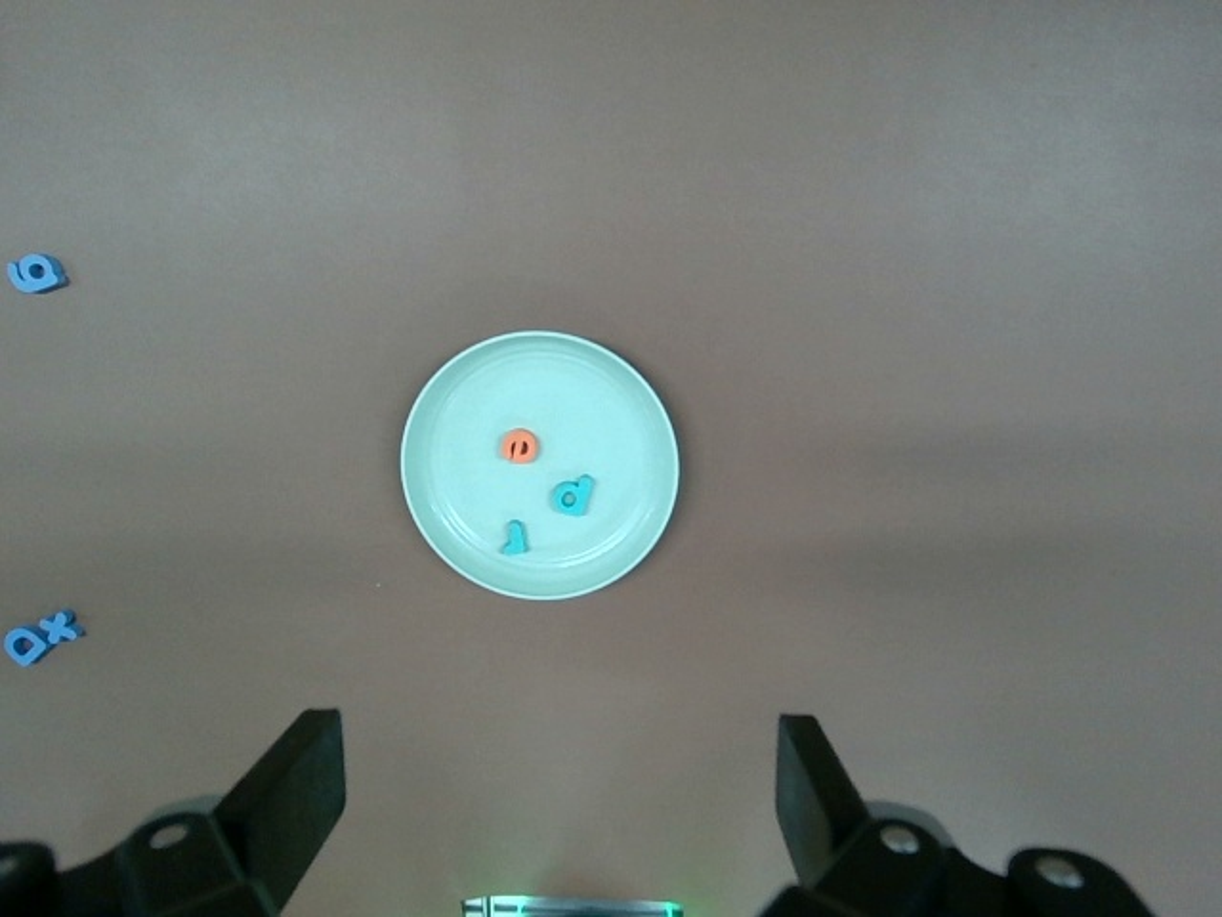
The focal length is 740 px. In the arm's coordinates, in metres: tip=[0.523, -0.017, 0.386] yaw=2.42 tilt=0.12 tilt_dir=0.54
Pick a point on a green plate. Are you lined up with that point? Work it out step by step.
Green plate: pixel (596, 419)
Where the gripper would land: (614, 422)
Offset right in the image ≈ -0.013 m
Offset up in the image ≈ 0.002 m
Image right, in the arm's axes = (cos(yaw), sin(yaw)) = (cos(2.42), sin(2.42)) = (-0.751, 0.661)
Image up, in the arm's axes = (-sin(yaw), cos(yaw)) = (-0.661, -0.751)
Move = offset right × image right + offset up × image up = -0.013 × (-0.751, 0.661) + 0.002 × (-0.661, -0.751) = (0.008, -0.010) m
New position = tip + move = (0.523, -0.017) + (0.008, -0.010) = (0.531, -0.027) m
Length of the move = √(0.008² + (-0.010)²) = 0.013 m
Lined up (within 0.02 m)? 0.013 < 0.02, so yes
